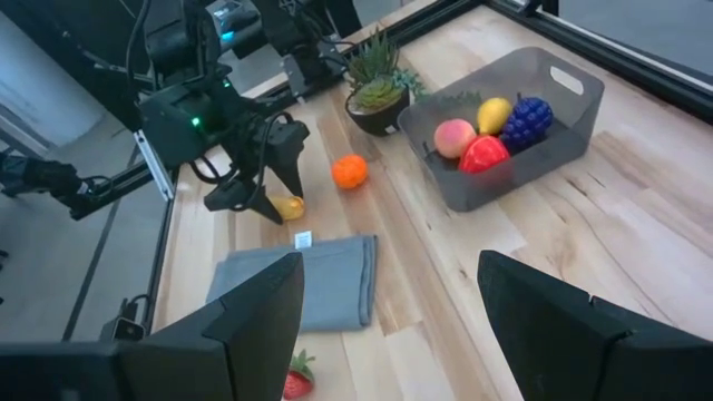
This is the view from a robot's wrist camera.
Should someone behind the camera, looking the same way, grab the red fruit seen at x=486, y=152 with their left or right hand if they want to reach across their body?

left

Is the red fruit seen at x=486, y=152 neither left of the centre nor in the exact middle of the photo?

yes

